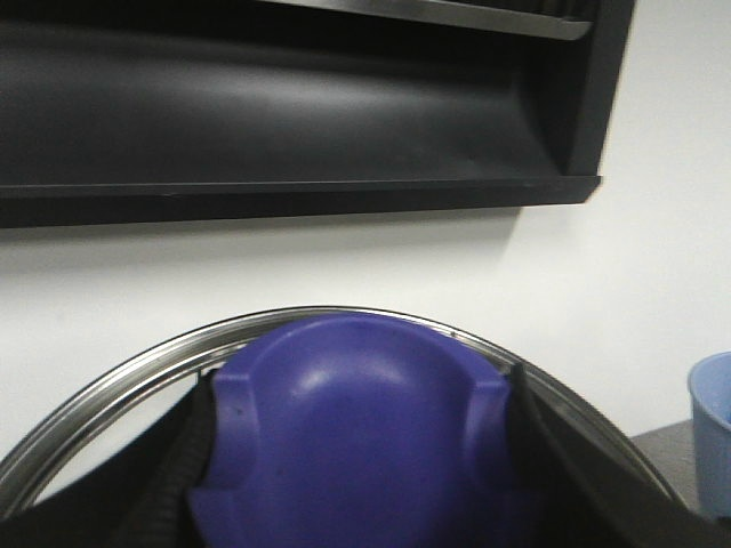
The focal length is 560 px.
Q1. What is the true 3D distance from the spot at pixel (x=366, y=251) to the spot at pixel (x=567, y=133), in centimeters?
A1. 17.8 cm

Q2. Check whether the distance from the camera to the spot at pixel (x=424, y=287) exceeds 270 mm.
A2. yes

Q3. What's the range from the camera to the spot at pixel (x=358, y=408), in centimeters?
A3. 11.4 cm

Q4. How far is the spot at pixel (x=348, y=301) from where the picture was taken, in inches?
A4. 18.0 in

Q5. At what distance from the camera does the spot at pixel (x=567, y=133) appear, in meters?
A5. 0.429 m

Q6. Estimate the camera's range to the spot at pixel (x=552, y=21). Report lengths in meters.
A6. 0.384 m

